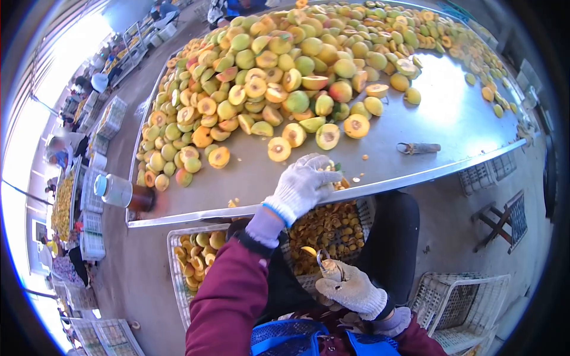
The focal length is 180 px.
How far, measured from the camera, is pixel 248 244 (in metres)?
0.283

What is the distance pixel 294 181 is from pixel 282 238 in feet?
0.416

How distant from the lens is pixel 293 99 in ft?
1.416

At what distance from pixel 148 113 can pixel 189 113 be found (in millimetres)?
434

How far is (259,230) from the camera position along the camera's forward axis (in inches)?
11.55

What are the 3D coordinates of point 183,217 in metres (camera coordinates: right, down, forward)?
(-0.259, 0.109, 0.434)

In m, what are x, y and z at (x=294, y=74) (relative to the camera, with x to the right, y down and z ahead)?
(0.038, -0.264, 0.420)

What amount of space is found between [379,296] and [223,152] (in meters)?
0.501

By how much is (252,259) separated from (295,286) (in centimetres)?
23.4

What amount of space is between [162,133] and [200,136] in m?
0.244

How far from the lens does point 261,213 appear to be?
315 millimetres

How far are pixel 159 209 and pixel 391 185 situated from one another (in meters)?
0.735

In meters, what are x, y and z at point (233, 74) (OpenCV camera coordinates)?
(-0.133, -0.295, 0.454)

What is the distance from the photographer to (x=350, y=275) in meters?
0.244

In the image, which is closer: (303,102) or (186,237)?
(303,102)

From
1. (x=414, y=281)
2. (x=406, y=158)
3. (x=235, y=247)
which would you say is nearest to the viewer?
(x=235, y=247)

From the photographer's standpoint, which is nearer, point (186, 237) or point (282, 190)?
point (282, 190)

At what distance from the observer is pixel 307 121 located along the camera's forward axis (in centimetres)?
43.1

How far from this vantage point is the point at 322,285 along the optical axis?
24.0cm

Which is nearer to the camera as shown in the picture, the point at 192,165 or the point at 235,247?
the point at 235,247

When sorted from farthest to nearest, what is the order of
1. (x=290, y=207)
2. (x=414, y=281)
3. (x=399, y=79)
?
(x=414, y=281) > (x=399, y=79) > (x=290, y=207)

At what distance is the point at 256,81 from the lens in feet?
1.426

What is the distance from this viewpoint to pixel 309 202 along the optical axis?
12.71 inches
